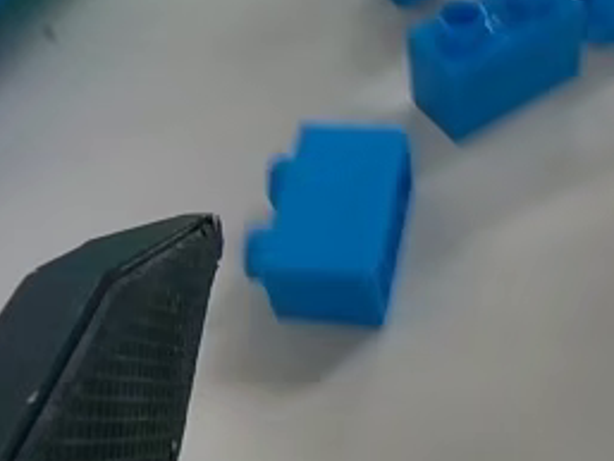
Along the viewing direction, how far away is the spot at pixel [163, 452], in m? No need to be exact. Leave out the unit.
0.09

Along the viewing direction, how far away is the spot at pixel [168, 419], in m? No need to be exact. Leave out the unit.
0.09

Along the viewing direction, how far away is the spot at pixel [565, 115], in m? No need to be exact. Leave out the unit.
0.18

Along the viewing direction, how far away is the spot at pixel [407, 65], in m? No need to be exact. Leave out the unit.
0.20

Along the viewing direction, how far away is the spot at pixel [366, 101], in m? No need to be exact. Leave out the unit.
0.20

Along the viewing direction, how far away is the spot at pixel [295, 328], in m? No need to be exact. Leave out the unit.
0.17

